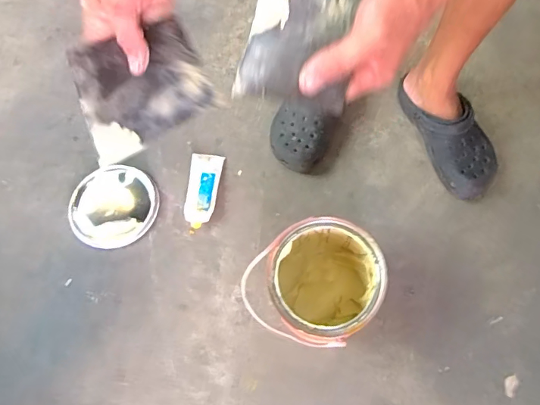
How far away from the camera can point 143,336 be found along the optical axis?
29.49 inches

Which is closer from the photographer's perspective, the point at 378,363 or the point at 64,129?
the point at 378,363

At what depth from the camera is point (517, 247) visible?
0.754 meters

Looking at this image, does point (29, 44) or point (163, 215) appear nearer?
point (163, 215)

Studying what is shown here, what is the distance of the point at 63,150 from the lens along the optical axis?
2.832ft

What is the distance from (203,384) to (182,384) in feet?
0.106

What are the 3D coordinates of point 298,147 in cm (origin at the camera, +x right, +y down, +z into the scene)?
(5.2, -9.8, 78.6)

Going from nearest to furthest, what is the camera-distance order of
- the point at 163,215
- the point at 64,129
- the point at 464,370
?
the point at 464,370 < the point at 163,215 < the point at 64,129

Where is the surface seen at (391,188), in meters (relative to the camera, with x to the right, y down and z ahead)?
(0.219, -0.026, 0.783)

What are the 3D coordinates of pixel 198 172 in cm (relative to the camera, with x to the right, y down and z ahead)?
(-12.5, -5.5, 81.6)

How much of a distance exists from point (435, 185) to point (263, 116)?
0.350 metres

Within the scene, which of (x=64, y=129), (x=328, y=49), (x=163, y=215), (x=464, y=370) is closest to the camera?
(x=328, y=49)

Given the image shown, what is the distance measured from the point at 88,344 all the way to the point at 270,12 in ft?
2.058

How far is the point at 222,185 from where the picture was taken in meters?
0.815

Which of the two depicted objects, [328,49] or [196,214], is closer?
[328,49]

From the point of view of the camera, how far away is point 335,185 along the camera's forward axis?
0.790 metres

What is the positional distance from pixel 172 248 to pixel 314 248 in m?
0.244

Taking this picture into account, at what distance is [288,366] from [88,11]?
563 millimetres

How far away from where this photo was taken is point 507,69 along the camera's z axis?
862 mm

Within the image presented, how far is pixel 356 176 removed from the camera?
0.792 metres

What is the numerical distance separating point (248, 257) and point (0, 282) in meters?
0.409

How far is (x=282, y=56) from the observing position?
0.343 meters

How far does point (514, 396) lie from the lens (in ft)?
2.188
